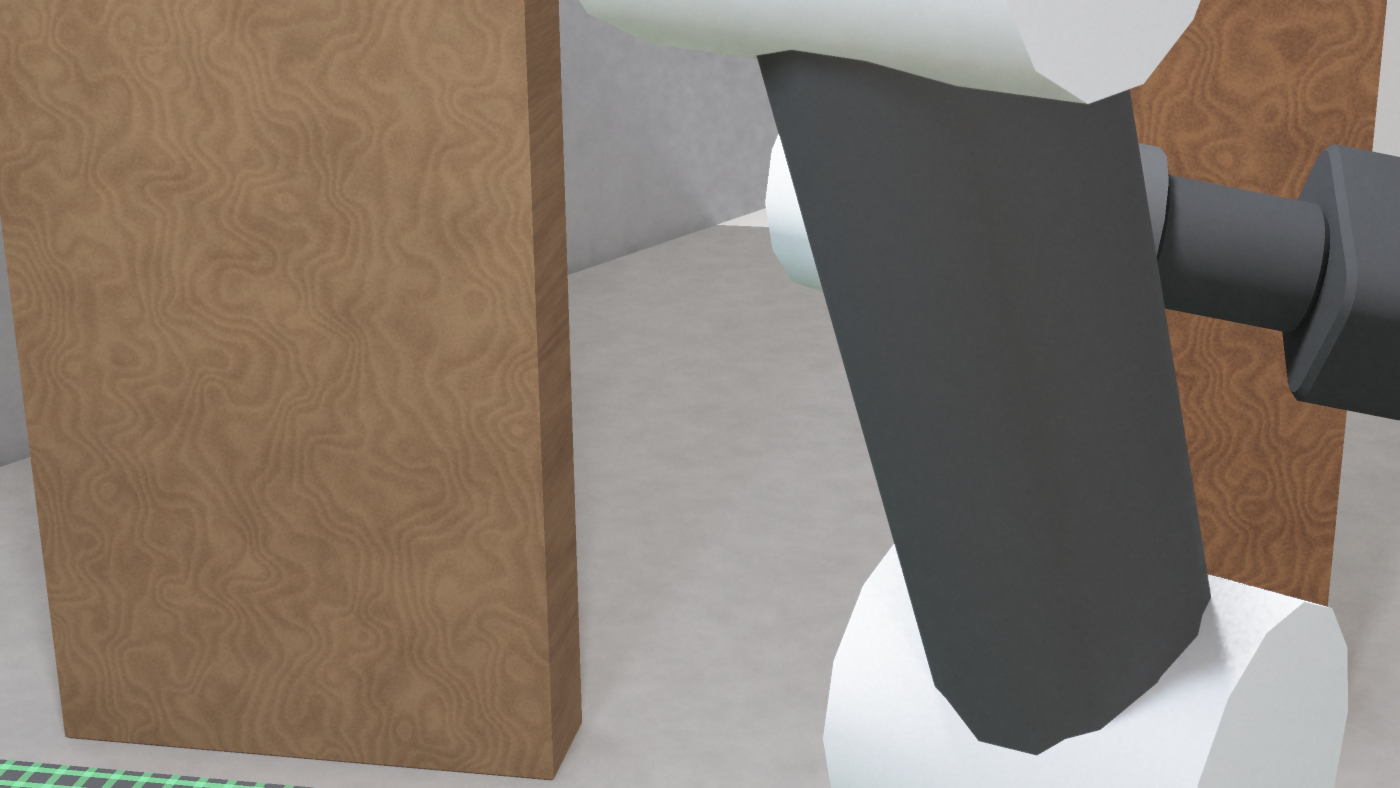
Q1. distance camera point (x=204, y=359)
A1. The photo places point (x=204, y=359) at a depth of 2.27 m.

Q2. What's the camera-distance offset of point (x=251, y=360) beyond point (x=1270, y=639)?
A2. Compared with point (x=1270, y=639), point (x=251, y=360) is farther from the lens by 1.83 m.

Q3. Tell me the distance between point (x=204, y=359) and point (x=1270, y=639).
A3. Point (x=204, y=359) and point (x=1270, y=639) are 1.95 m apart.

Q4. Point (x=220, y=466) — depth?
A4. From the lens, point (x=220, y=466) is about 2.31 m away.

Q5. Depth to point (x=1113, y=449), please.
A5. The estimated depth of point (x=1113, y=449) from the camera is 0.38 m.

